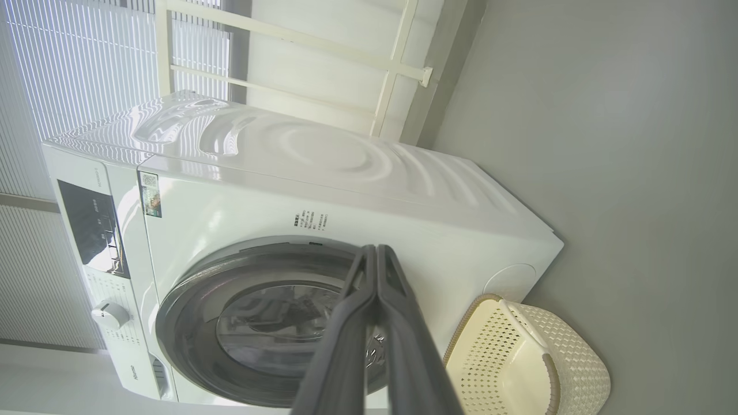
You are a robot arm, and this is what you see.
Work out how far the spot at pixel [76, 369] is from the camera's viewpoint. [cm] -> About 171.2 cm.
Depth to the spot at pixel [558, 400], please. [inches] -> 14.3 in.
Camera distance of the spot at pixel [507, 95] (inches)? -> Looks like 30.9 in.
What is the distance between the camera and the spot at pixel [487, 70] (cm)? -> 89.3 cm, roughly.
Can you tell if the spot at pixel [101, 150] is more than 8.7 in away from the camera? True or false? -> True
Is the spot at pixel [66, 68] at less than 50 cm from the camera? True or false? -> False
